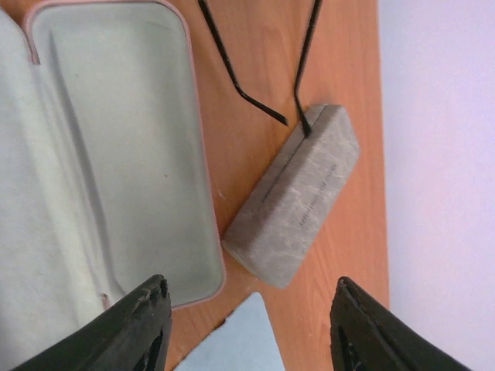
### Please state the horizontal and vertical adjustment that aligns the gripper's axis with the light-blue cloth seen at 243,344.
left: 0.7 centimeters / down: 18.0 centimeters

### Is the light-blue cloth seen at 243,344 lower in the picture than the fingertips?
yes

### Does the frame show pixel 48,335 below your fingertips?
yes

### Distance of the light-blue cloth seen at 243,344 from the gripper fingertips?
~20.8 centimeters

